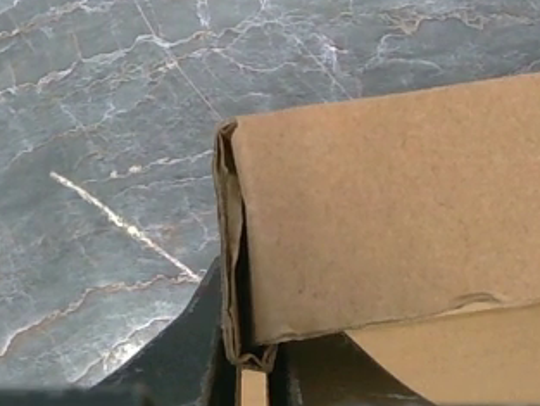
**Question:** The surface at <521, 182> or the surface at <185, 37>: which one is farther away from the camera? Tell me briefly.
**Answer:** The surface at <185, 37> is further away.

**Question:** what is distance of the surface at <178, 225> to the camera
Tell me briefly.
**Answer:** It's about 22.1cm away.

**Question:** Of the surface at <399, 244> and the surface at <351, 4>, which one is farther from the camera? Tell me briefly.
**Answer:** The surface at <351, 4> is more distant.

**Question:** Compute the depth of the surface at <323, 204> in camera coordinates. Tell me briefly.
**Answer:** Approximately 8.5cm.

